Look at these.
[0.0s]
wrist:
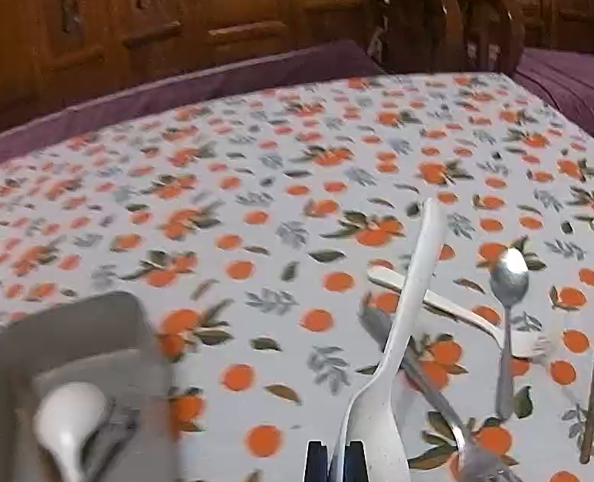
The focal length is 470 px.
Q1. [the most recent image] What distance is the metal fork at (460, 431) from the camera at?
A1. 234 mm

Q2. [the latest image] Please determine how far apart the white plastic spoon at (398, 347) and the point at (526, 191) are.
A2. 337 mm

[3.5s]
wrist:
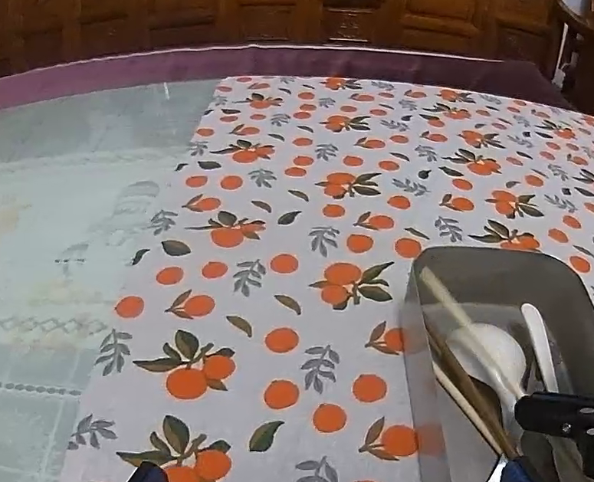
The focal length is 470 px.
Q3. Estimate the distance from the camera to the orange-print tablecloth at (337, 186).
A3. 448 mm

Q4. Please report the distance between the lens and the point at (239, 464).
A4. 238 mm

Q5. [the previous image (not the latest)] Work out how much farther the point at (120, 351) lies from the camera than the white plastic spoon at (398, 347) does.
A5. 144 mm

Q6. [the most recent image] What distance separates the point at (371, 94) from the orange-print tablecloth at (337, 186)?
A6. 252 mm

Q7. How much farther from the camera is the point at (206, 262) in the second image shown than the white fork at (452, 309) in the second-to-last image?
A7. 56 mm

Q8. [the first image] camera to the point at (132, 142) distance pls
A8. 606 mm

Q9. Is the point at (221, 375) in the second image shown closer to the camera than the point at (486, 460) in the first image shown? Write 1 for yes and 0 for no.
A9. 0

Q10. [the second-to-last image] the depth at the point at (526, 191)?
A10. 426 mm

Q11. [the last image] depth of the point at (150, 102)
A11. 637 mm

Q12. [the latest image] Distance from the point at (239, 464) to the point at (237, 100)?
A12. 493 mm

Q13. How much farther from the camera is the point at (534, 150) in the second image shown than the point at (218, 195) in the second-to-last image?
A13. 75 mm

